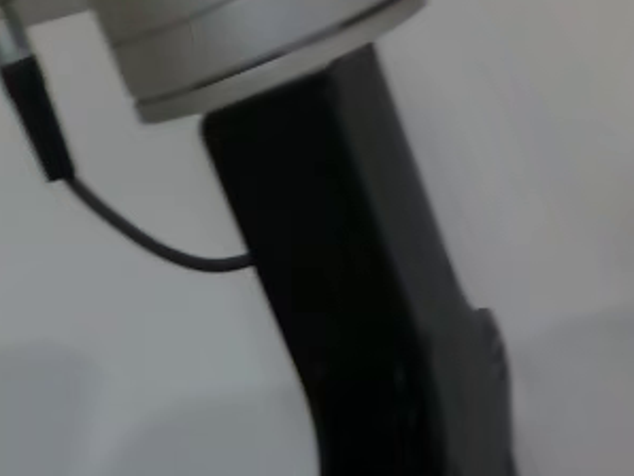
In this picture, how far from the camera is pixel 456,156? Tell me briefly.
Approximately 574 millimeters.
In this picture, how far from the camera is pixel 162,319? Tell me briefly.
Approximately 521 millimeters.
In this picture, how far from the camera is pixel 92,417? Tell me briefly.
Approximately 486 millimeters.
